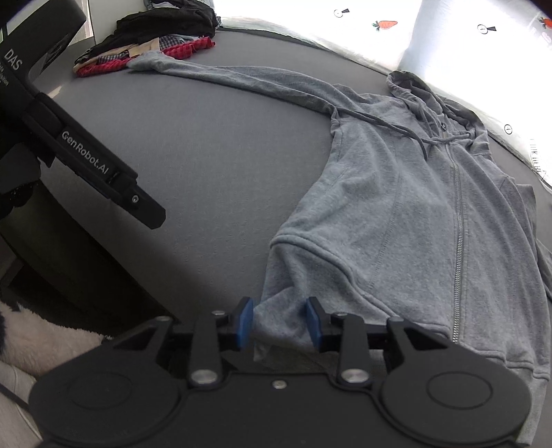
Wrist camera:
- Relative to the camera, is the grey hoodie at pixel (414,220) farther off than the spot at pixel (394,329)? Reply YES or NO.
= YES
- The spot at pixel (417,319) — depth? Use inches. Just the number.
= 6.8
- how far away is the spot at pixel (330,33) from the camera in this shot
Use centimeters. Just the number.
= 55.7
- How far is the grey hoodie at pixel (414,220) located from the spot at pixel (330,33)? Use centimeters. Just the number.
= 66.0
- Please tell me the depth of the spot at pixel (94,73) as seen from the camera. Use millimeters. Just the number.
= 414
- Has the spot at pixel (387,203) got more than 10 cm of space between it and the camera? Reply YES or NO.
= YES
